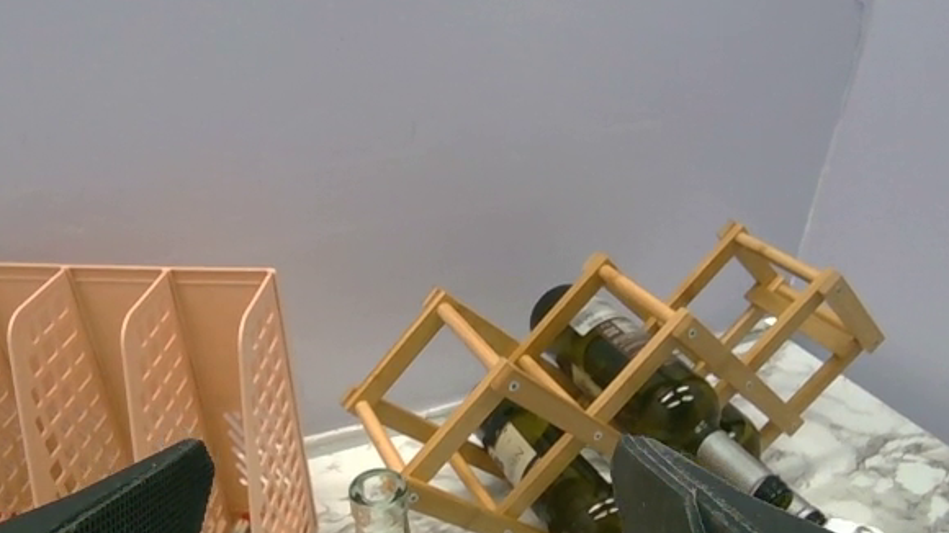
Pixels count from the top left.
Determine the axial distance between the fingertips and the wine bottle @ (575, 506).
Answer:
Approx. 19.2 centimeters.
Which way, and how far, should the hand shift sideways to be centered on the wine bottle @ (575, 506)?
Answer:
11.1 centimeters right.
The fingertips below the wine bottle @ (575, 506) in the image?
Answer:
No.
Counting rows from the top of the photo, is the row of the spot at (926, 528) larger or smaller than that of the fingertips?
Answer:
Larger.
